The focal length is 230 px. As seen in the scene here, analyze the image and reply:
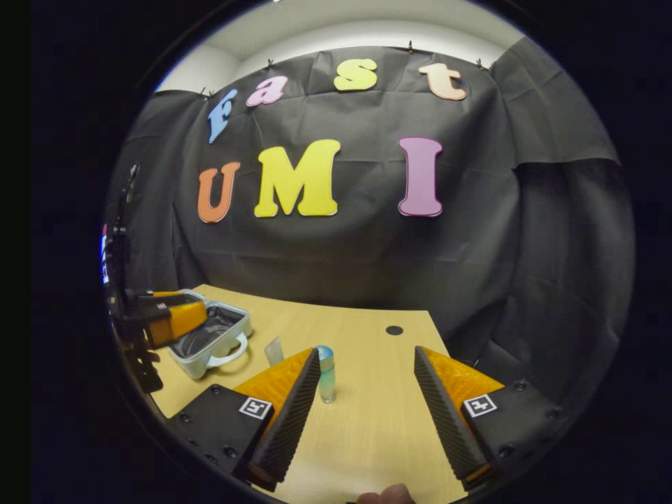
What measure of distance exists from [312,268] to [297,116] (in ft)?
2.27

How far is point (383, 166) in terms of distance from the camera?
2.177 ft

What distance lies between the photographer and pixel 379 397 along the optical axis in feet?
1.16

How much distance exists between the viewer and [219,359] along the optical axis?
0.41m

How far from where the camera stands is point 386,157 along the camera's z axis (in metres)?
0.66

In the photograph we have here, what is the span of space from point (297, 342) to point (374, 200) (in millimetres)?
542

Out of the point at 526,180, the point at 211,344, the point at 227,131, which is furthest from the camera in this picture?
the point at 227,131

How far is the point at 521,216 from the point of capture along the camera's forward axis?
24.63 inches

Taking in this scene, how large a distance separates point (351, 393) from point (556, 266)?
30.66 inches

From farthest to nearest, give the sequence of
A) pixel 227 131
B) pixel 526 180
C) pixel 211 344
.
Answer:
pixel 227 131, pixel 526 180, pixel 211 344

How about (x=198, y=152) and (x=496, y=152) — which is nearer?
(x=496, y=152)

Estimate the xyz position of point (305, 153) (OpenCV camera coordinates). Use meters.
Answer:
(-0.122, -0.402, 0.729)

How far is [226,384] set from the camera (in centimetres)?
37.5

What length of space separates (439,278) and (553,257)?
0.45 m

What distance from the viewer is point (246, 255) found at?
85.3 cm

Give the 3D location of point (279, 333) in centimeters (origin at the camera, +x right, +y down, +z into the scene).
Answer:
(-17.9, 27.8, 62.2)

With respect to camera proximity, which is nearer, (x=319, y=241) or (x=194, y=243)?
(x=319, y=241)

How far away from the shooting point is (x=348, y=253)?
749mm

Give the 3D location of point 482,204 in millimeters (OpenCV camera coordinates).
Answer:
(514, -197, 647)

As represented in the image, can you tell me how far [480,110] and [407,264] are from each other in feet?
2.60

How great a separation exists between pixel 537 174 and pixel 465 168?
1.005 ft

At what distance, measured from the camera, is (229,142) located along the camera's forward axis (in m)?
0.83

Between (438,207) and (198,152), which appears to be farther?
(198,152)
